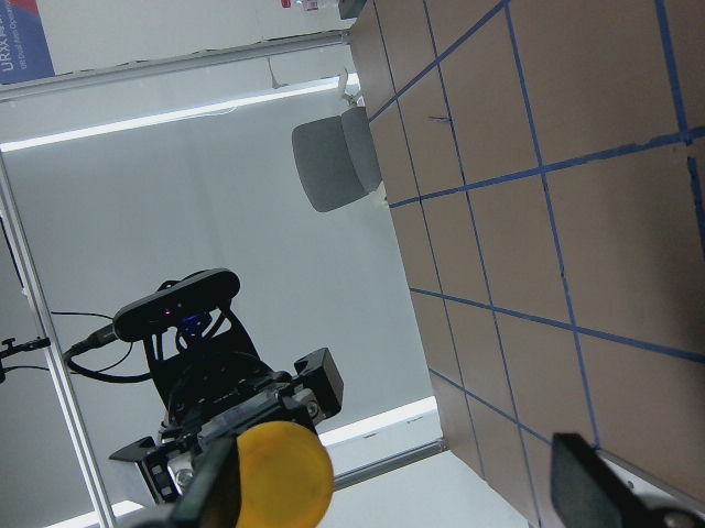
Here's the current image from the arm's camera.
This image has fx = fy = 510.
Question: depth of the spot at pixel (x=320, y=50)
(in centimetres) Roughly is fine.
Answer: Approx. 156 cm

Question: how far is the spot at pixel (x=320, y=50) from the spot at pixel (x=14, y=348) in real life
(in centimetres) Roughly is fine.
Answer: Approx. 117 cm

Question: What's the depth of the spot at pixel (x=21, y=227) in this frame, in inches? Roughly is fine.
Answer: Approx. 49 in

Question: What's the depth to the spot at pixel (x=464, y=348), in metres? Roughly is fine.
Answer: Approx. 1.19 m

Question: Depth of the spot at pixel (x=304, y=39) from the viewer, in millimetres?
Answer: Approx. 1470 mm

